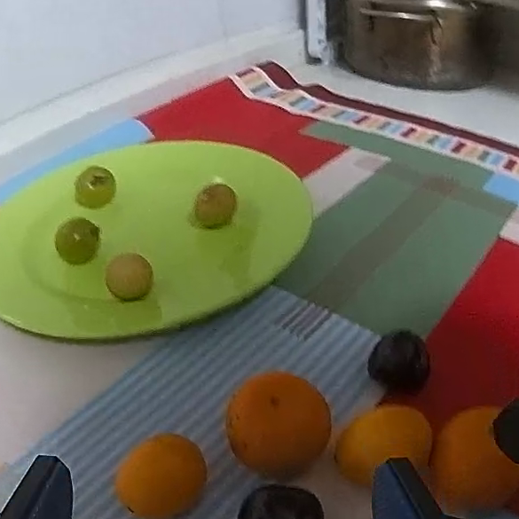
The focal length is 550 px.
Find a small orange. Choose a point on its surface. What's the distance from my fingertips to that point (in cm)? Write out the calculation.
Where the fingertips would meet: pixel (220, 467), depth ≈ 13.1 cm
Small orange: pixel (279, 418), depth ≈ 19.8 cm
Forward = object depth - fingertip depth = 19.8 - 13.1 = 6.7 cm
Right of the fingertips ≈ 2.2 cm
Down from the fingertips ≈ -0.1 cm
Total distance = √(forward² + right² + down²) = √(6.7² + 2.2² + (-0.1)²) = 7.1 cm
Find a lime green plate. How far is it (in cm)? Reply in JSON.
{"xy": [43, 294], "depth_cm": 30.4}
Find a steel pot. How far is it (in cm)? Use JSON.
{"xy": [397, 37], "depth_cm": 51.2}
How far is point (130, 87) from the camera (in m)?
0.467
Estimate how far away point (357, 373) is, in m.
0.252
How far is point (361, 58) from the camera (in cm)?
56.4
